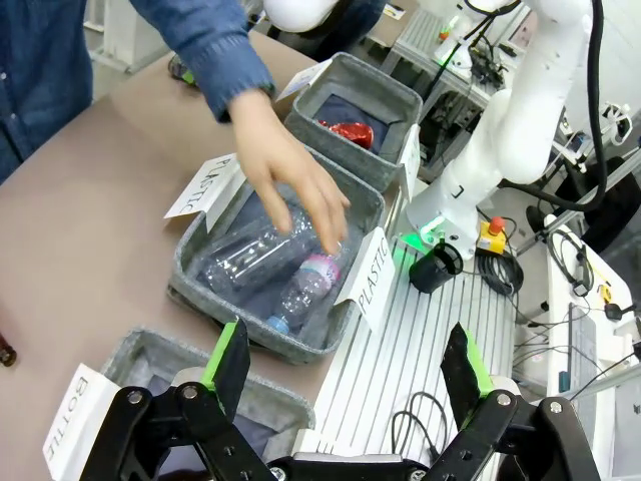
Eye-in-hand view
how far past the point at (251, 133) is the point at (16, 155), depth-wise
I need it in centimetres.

approximately 10.5 cm

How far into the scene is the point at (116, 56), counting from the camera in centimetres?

approximately 189.4 cm

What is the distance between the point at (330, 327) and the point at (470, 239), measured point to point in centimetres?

approximately 51.8 cm

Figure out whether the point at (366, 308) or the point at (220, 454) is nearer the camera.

the point at (220, 454)

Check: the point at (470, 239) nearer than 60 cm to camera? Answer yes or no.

no

